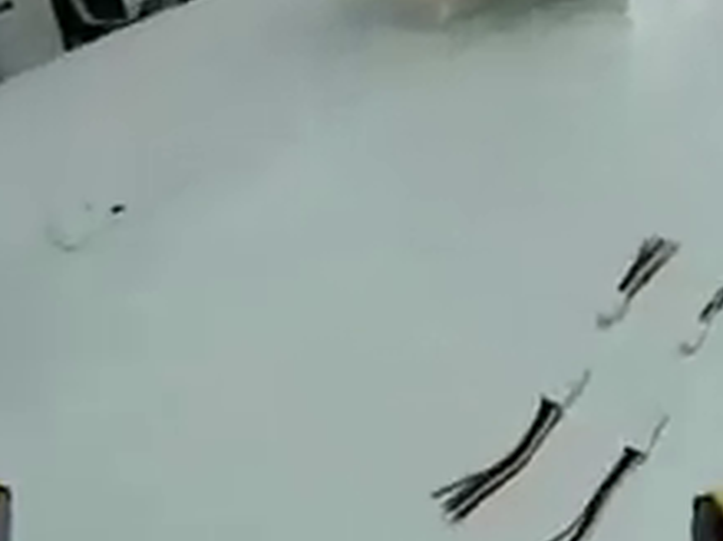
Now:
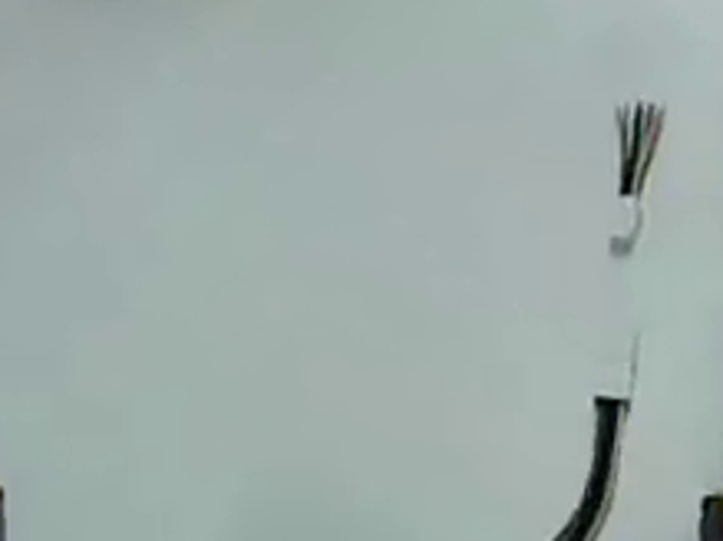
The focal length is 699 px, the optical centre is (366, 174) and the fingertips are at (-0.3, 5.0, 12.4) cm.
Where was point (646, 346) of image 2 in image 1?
[591, 384]
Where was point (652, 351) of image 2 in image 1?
[593, 388]
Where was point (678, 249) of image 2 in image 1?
[642, 333]
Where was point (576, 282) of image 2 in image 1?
[564, 334]
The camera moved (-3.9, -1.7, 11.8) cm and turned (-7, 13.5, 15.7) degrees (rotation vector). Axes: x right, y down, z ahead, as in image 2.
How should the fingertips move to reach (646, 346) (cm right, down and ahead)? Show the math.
Same point in image 1: (591, 384)
Lens distortion: significant, but it mostly cancels in the depth
Corrected for the turn = (591, 384) rotated by (7, -13.5, -15.7) degrees = (451, 245)
Parallax in x = 451 - 646 = -195 px
Pixels from centre = 451 - 366 = 85 px
Depth = (focal length · move right - pixels from centre · move ahead) / parallax = (699 · (-3.9) - 85 · 11.8) / (-195) = (-2726.1 - 1003) / (-195) = -3729.1 / (-195) = 19.1 cm
Right of the camera ≈ 8.3 cm
Down from the camera ≈ 5.1 cm
Offset = (right, down, depth) - fingertips = (8.3, 5.1, 19.1) - (-0.3, 5.0, 12.4) = (8.6, 0.1, 6.7) cm
Between the fingers? no
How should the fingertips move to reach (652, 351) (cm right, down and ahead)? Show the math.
Same point in image 1: (593, 388)
Lens distortion: significant, but it mostly cancels in the depth
Corrected for the turn = (593, 388) rotated by (7, -13.5, -15.7) degrees = (453, 248)
Parallax in x = 453 - 652 = -199 px
Pixels from centre = 453 - 366 = 87 px
Depth = (focal length · move right - pixels from centre · move ahead) / parallax = (699 · (-3.9) - 87 · 11.8) / (-199) = (-2726.1 - 1026.6) / (-199) = -3752.7 / (-199) = 18.9 cm
Right of the camera ≈ 8.4 cm
Down from the camera ≈ 5.2 cm
Offset = (right, down, depth) - fingertips = (8.4, 5.2, 18.9) - (-0.3, 5.0, 12.4) = (8.7, 0.2, 6.5) cm
Between the fingers? no
